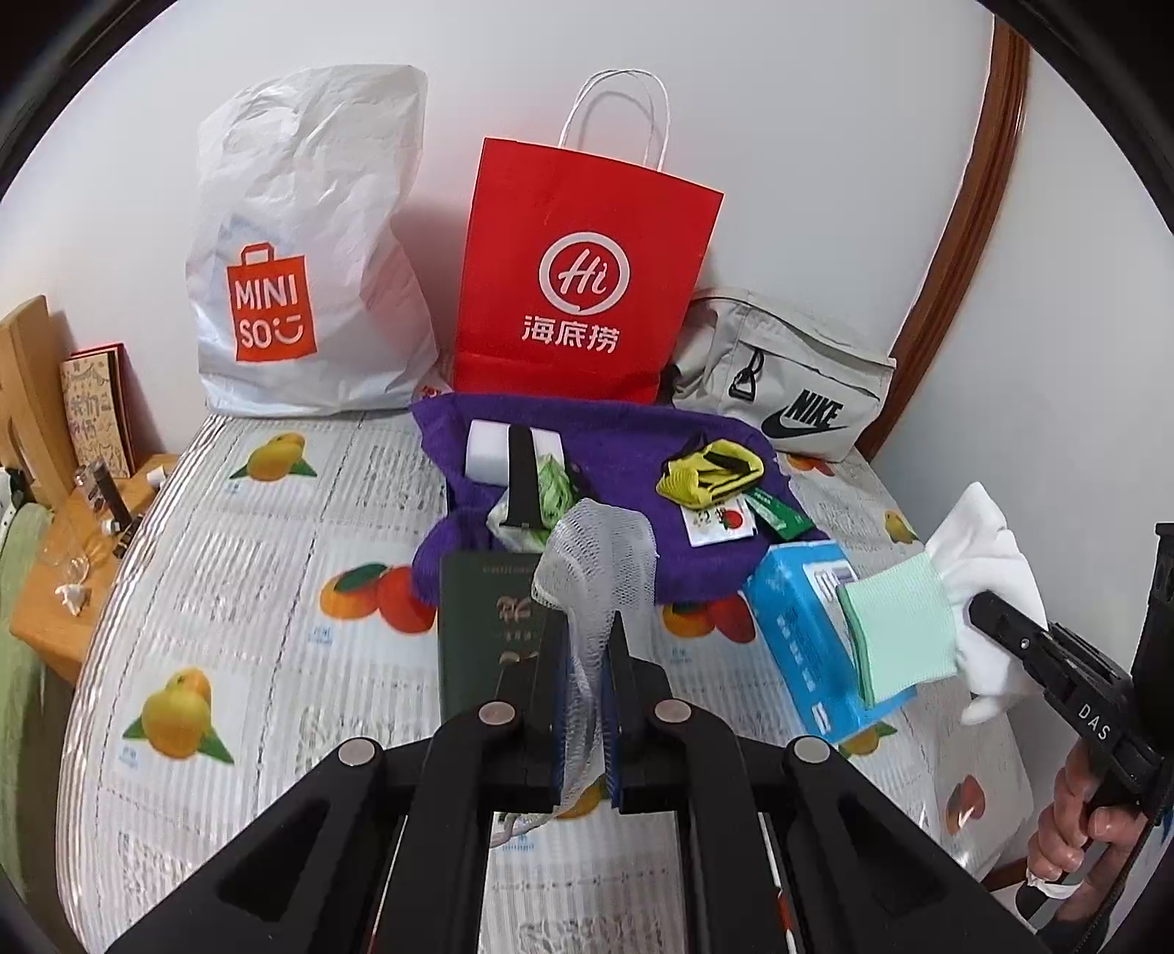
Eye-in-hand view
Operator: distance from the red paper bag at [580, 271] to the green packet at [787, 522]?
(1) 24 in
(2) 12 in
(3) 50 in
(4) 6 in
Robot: 2
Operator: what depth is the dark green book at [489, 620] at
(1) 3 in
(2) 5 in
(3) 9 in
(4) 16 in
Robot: 3
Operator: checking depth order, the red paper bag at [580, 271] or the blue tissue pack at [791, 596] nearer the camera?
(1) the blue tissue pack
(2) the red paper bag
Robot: 1
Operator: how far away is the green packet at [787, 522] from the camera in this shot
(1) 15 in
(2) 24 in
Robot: 1
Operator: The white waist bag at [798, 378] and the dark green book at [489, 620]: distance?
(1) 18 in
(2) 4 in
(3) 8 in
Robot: 1
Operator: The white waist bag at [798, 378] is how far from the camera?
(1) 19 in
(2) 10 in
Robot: 1
